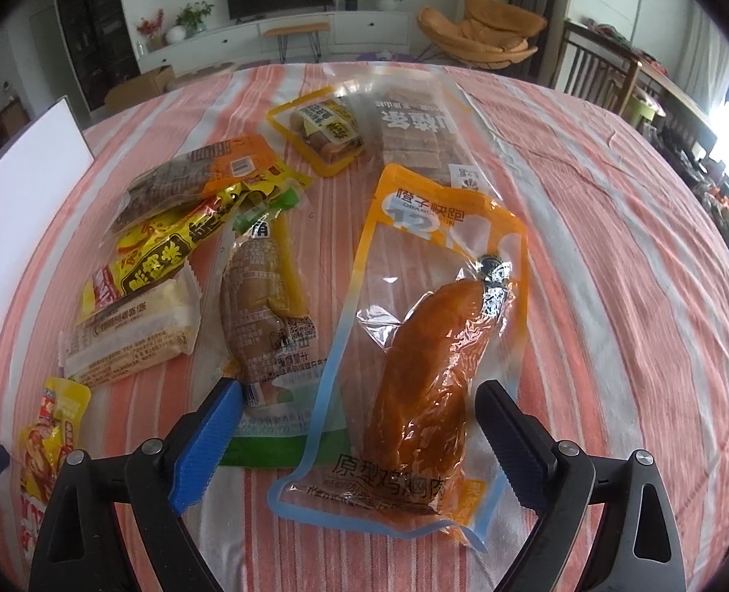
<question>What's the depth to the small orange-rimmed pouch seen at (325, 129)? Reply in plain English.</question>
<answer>Close to 7.5 in.</answer>
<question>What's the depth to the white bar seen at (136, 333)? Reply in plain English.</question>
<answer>Close to 4.3 in.</answer>
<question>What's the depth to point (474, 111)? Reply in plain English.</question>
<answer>Close to 10.1 in.</answer>
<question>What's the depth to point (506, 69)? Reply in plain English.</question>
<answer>Close to 62.1 in.</answer>
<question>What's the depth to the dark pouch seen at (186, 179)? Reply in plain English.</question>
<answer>Close to 6.2 in.</answer>
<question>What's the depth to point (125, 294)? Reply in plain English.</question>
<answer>Close to 5.1 in.</answer>
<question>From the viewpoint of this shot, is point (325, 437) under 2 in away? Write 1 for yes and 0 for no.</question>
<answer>0</answer>
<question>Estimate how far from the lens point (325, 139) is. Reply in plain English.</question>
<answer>Maybe 7.4 in.</answer>
